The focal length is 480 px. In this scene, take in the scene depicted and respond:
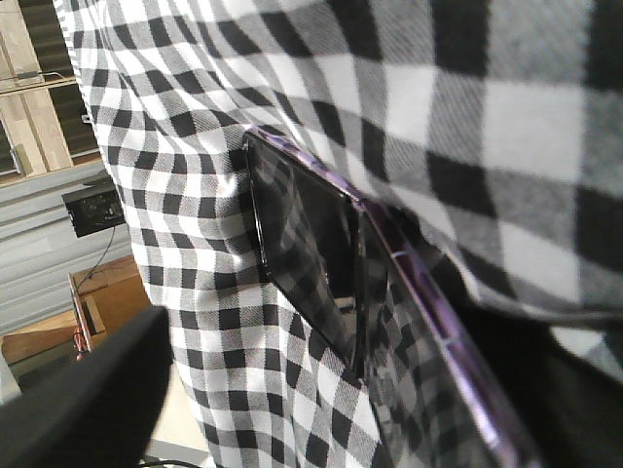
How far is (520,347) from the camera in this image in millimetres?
95

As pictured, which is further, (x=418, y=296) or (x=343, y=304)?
(x=343, y=304)

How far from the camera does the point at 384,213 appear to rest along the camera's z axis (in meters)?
0.118

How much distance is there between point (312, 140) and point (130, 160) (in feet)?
0.491

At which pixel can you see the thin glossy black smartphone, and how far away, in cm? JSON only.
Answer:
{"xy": [303, 253], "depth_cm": 17.2}

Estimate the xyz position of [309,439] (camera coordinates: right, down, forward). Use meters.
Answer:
(-0.001, 0.090, 0.196)

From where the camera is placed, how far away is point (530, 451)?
0.079 meters

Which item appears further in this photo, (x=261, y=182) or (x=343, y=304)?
(x=261, y=182)

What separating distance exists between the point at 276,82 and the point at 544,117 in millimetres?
66

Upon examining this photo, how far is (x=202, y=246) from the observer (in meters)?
0.224

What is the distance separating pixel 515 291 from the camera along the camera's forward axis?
0.079m

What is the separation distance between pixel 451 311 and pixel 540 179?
1.81 inches

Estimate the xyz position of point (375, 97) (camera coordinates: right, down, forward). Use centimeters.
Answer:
(1.0, -2.0, 8.0)

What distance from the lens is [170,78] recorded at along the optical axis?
18.5cm

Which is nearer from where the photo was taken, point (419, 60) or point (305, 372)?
point (419, 60)

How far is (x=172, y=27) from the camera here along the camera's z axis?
16.2 cm

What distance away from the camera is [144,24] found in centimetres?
17.6

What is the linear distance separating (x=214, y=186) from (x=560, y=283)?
0.165 meters
